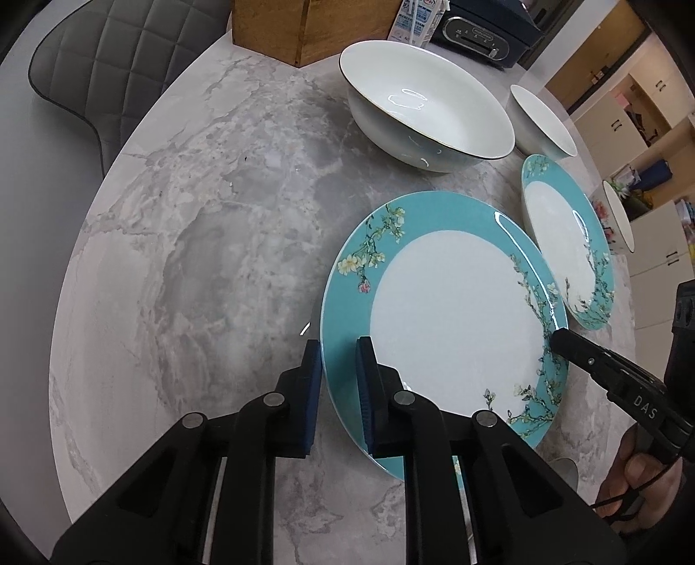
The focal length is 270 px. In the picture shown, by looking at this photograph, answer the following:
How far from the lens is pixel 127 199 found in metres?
0.152

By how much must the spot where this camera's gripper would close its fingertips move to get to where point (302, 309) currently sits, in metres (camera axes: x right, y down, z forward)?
(-0.022, -0.017, 0.028)

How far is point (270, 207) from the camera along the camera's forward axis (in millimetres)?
172

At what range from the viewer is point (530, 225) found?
188 mm

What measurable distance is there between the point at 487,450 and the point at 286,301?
0.429 ft

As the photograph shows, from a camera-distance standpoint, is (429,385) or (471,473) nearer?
(471,473)

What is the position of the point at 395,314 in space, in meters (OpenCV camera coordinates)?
(0.031, 0.019, 0.143)

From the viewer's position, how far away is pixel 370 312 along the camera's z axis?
13.8cm

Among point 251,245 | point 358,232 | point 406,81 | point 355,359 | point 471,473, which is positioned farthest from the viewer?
point 406,81

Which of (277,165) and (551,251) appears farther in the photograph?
(551,251)

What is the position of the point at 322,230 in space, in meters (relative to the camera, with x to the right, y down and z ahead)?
(-0.011, -0.031, 0.175)

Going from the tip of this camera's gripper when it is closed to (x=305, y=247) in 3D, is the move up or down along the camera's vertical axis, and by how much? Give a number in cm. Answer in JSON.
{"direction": "up", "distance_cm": 5.4}

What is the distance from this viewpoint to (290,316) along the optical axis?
156mm

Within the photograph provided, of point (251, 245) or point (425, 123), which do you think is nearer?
point (251, 245)

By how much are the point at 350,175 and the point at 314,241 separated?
62 mm

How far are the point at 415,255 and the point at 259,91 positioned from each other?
21.1cm

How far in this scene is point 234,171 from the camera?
6.86 inches

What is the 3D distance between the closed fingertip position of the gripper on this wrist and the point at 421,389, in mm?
52

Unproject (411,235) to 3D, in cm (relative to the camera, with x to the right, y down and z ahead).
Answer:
(4.3, -2.6, 15.6)

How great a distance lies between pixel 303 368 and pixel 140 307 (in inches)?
4.82

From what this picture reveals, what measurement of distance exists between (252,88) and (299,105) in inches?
2.21

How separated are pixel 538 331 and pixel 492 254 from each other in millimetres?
69

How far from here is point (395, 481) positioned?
0.453ft

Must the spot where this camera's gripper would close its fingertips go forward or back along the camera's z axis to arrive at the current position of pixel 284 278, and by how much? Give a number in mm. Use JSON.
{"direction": "forward", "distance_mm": 31}

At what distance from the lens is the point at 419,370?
0.137m

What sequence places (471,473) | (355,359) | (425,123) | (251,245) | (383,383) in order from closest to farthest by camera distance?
(471,473) < (383,383) < (355,359) < (251,245) < (425,123)

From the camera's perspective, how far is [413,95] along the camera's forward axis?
0.220 metres
